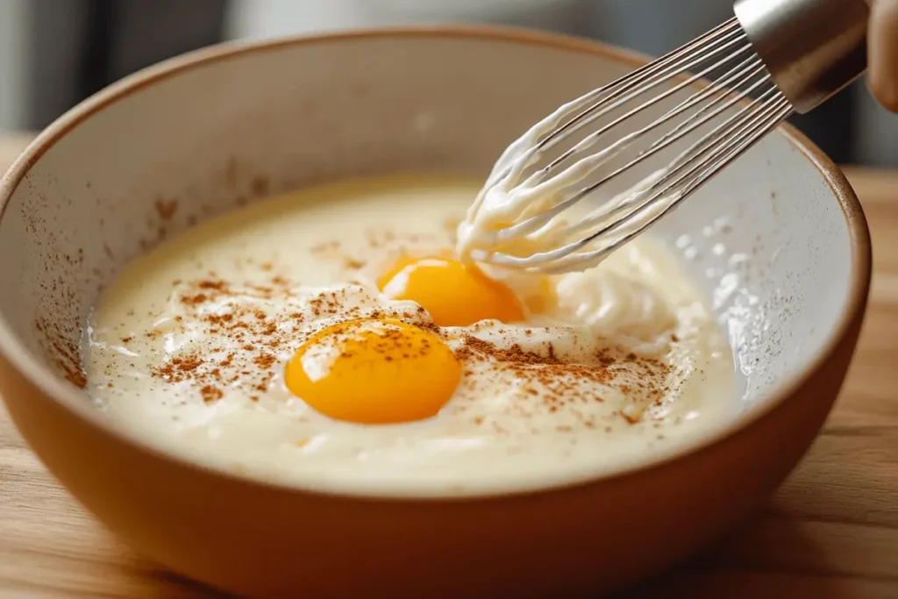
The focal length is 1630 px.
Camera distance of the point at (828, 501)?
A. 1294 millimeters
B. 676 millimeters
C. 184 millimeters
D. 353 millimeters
D. 353 millimeters
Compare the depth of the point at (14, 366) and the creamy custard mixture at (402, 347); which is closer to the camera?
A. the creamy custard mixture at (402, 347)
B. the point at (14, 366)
B. the point at (14, 366)
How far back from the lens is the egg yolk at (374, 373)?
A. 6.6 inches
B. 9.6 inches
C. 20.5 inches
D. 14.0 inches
D. 14.0 inches
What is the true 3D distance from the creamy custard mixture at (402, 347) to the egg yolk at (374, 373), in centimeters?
1.1 centimeters
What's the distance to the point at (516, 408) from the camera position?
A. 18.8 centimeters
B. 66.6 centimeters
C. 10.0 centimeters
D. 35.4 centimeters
D. 35.4 centimeters
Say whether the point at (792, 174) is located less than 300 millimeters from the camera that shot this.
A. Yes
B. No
B. No
